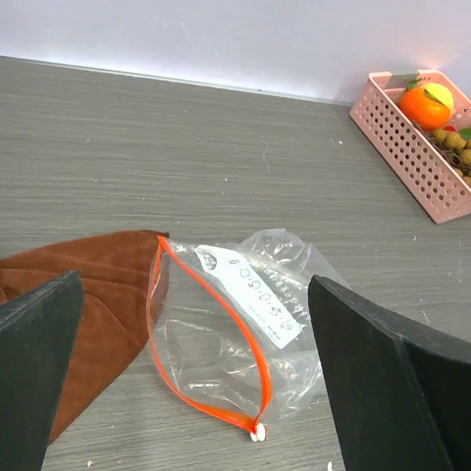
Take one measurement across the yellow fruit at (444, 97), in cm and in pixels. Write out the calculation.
Physical size ≈ 6.7 cm
Edge pixels: (430, 82), (454, 108)
Size in pixels = √((454 − 430)² + (108 − 82)²) = 35 px
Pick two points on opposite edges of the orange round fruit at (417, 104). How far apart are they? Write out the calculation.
Physical size ≈ 8.7 cm
Edge pixels: (404, 93), (443, 125)
Size in pixels = √((443 − 404)² + (125 − 93)²) = 50 px
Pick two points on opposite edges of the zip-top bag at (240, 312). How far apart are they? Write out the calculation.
Physical size ≈ 22.1 cm
Edge pixels: (216, 416), (259, 232)
Size in pixels = √((259 − 216)² + (416 − 232)²) = 189 px
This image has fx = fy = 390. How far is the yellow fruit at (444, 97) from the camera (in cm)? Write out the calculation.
Depth = focal length × physical size ÷ size in pixels = 390 × 6.7 ÷ 35 = 74.7 cm
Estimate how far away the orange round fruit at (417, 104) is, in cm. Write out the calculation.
Depth = focal length × physical size ÷ size in pixels = 390 × 8.7 ÷ 50 = 67.9 cm
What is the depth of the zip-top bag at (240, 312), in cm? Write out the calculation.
Depth = focal length × physical size ÷ size in pixels = 390 × 22.1 ÷ 189 = 45.6 cm
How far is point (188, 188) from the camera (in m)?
0.536
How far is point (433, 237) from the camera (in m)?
0.618
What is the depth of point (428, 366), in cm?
7.1
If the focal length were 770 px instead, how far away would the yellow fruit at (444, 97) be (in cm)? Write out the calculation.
Depth = focal length × physical size ÷ size in pixels = 770 × 6.7 ÷ 35 = 147.4 cm
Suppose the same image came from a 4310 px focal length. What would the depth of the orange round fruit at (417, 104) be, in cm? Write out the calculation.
Depth = focal length × physical size ÷ size in pixels = 4310 × 8.7 ÷ 50 = 749.9 cm
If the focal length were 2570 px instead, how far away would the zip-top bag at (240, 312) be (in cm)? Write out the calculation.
Depth = focal length × physical size ÷ size in pixels = 2570 × 22.1 ÷ 189 = 300.5 cm
